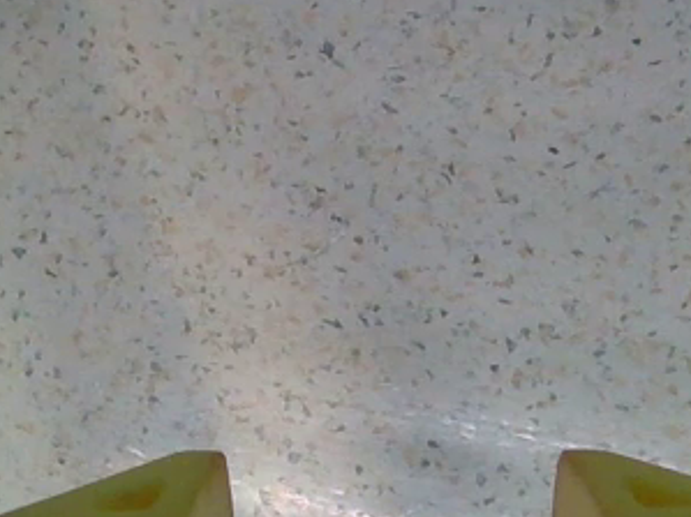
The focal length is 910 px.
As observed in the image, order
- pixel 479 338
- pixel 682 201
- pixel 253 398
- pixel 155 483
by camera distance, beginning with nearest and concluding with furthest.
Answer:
1. pixel 155 483
2. pixel 682 201
3. pixel 479 338
4. pixel 253 398

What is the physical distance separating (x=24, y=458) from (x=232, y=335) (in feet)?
0.265

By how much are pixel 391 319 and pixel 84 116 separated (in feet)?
0.332

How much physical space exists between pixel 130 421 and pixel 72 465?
2.5 cm

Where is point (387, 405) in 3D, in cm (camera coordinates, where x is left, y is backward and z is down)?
(-1.1, -23.0, 3.6)

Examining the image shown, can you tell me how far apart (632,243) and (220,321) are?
0.352 feet

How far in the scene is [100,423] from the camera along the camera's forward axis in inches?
10.33

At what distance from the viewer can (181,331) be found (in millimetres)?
248

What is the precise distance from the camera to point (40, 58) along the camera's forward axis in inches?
9.81

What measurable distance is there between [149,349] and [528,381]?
0.338 ft

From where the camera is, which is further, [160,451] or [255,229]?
[160,451]

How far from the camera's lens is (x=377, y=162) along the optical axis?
22.0 centimetres

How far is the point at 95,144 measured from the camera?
247mm

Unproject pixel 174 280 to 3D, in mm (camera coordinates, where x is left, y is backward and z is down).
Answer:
(46, -246, 5)

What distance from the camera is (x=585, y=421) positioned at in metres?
0.213

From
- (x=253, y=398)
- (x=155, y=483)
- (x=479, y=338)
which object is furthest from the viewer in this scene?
(x=253, y=398)

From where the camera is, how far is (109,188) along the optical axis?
248mm

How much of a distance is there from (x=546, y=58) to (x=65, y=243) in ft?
0.464

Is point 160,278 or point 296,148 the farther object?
point 160,278

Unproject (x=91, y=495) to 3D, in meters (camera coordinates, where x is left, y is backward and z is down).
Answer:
(0.022, -0.082, 0.021)

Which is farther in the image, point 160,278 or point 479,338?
point 160,278

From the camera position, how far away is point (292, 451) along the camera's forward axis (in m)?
0.242

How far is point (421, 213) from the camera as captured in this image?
218 mm
